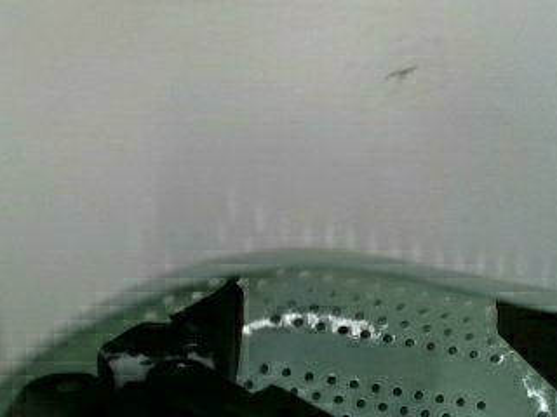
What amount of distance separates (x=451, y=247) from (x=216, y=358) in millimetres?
97

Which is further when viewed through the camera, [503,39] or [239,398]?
[503,39]

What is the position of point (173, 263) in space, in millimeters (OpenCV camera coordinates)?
(-36, 19, 182)

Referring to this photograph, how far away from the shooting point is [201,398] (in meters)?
0.092

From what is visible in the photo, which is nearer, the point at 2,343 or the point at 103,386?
the point at 103,386

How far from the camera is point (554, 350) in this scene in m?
0.145

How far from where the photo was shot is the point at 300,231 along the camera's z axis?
0.180m

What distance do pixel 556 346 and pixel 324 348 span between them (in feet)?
0.234

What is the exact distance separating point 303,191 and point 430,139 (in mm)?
44

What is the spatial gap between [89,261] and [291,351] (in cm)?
7.5

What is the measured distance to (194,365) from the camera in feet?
0.332

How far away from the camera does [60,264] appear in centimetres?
18.2

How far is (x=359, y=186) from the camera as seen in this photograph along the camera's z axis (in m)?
0.177

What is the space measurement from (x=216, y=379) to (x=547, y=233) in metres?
0.126

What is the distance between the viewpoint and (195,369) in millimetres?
101

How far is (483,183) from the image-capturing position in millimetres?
175

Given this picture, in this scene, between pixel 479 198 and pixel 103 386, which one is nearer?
pixel 103 386

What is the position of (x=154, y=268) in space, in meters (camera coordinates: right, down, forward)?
(-0.042, 0.020, 0.182)

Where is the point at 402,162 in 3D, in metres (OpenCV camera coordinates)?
(0.041, -0.015, 0.176)

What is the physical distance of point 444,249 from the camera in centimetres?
17.8

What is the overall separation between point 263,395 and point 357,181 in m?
0.104
